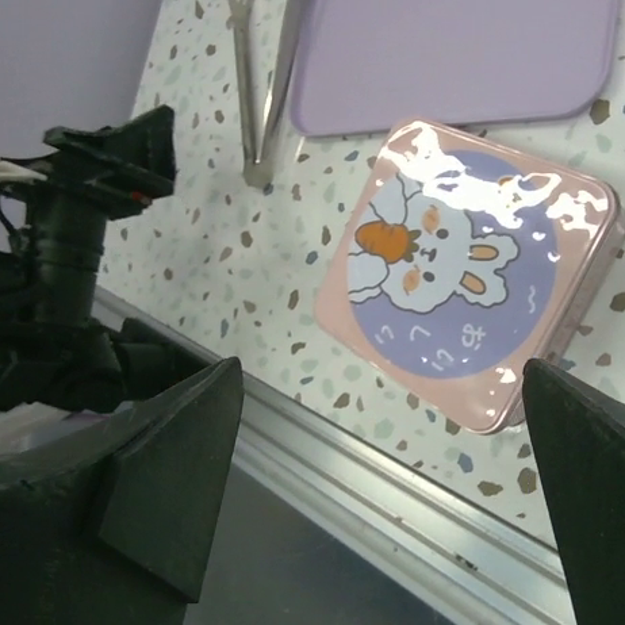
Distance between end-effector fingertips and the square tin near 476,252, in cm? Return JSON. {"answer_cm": 23}
